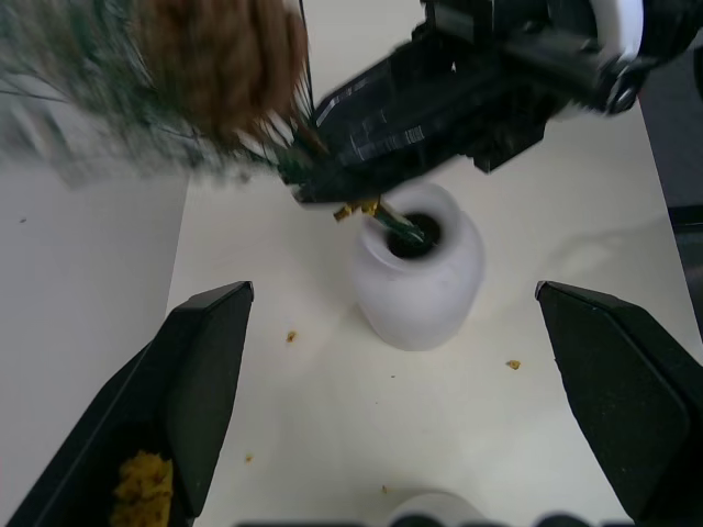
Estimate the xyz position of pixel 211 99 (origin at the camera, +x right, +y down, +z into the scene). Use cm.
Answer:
(-3.0, -3.6, 9.1)

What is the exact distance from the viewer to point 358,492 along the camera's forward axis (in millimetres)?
283

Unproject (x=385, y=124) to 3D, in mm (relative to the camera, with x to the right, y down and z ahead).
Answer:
(9, -39, 117)

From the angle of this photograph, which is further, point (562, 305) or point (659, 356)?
point (562, 305)

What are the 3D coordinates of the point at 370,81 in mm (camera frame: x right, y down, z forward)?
(6, -59, 137)

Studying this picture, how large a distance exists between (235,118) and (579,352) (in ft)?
0.288

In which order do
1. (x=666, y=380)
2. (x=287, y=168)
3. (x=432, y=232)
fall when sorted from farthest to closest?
1. (x=432, y=232)
2. (x=287, y=168)
3. (x=666, y=380)

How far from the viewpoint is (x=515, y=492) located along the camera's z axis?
267 millimetres

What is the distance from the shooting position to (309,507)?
0.933 ft

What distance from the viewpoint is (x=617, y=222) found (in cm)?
31.6

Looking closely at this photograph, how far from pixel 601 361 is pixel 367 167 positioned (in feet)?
0.234

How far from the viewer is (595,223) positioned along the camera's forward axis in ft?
1.044

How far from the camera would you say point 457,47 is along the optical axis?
5.17 inches

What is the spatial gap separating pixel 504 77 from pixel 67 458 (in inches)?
4.99

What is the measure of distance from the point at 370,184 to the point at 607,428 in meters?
0.079

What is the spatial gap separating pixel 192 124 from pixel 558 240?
29.1 cm

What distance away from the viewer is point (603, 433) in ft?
0.264

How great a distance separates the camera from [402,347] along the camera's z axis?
0.300 m

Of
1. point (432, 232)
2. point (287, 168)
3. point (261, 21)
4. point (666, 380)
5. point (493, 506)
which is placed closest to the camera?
point (666, 380)

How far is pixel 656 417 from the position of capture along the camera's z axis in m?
0.066

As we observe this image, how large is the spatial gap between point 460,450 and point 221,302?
0.247 meters

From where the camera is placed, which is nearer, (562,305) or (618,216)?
(562,305)

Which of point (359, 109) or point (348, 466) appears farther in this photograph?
point (348, 466)
